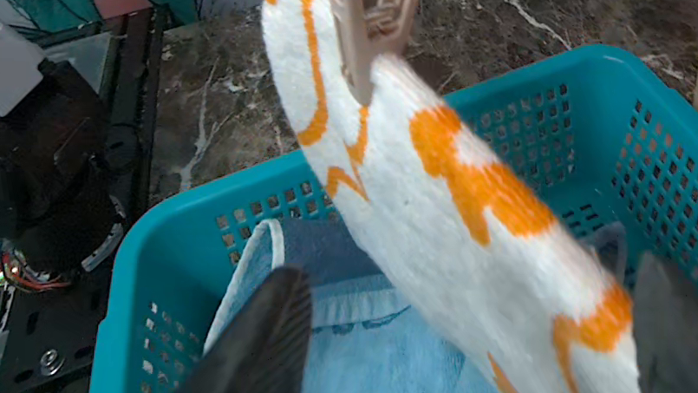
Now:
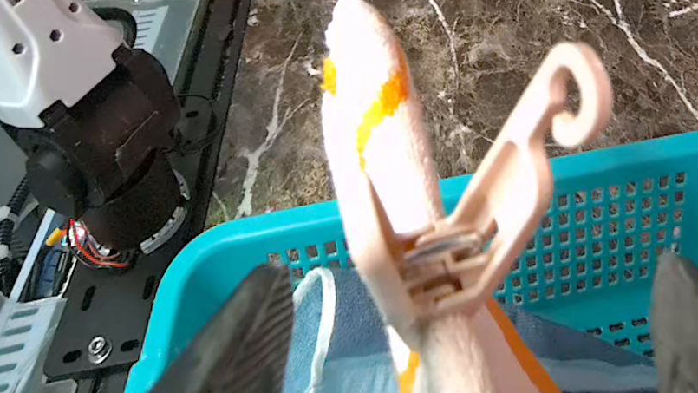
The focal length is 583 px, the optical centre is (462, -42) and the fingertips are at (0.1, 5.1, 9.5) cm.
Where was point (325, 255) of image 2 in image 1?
[269, 209]
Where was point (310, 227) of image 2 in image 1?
[252, 185]
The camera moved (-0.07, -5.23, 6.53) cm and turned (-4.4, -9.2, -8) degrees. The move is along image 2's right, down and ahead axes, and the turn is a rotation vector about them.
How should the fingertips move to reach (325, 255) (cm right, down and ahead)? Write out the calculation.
In image 1: (269, 209)
Lens distortion: small
With the camera's turn undone = (269, 209) rotated by (4.4, 9.2, 8) degrees = (345, 128)
Disparity in y = 128 - 255 = -127 px
Pixels from centre = 128 - (-42) = 170 px
Depth = (focal length * move down - pixels from centre * move ahead) / disparity = (583 * (-5.23) - 170 * 6.53) / (-127) = (-3049.09 - 1110.1) / (-127) = -4159.19 / (-127) = 32.7 cm
Right of the camera ~ -7.7 cm
Down from the camera ~ 15.6 cm
Offset = (right, down, depth) - fingertips = (-7.7, 15.6, 32.7) - (0.1, 5.1, 9.5) = (-7.8, 10.5, 23.2) cm
Between the fingers? no
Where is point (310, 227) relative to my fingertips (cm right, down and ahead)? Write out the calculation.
In image 1: (252, 185)
Lens distortion: small
With the camera's turn undone = (252, 185) rotated by (4.4, 9.2, 8) degrees = (332, 103)
Disparity in y = 103 - 227 = -124 px
Pixels from centre = 103 - (-42) = 145 px
Depth = (focal length * move down - pixels from centre * move ahead) / disparity = (583 * (-5.23) - 145 * 6.53) / (-124) = (-3049.09 - 946.85) / (-124) = -3995.94 / (-124) = 32.2 cm
Right of the camera ~ -8.4 cm
Down from the camera ~ 13.9 cm
Offset = (right, down, depth) - fingertips = (-8.4, 13.9, 32.2) - (0.1, 5.1, 9.5) = (-8.5, 8.8, 22.7) cm
Between the fingers? no
